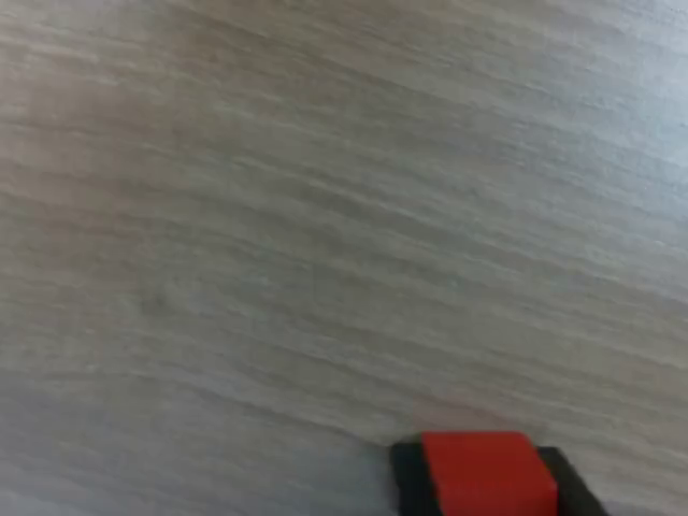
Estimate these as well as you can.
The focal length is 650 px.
Give the depth of the point at [382, 395] relative to the camera. Measure in meters. A rough figure will do. Number only.
=> 0.16
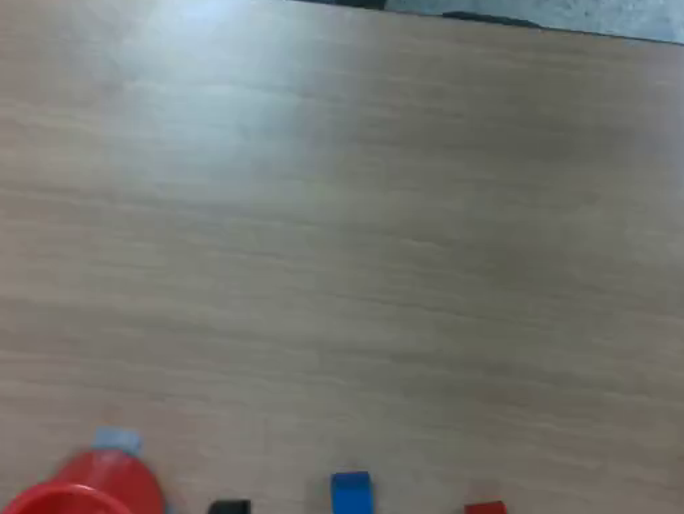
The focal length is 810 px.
Give the depth of the point at [416, 44] relative to the camera. Measure in meters. A rough figure will do. Number only.
=> 0.50
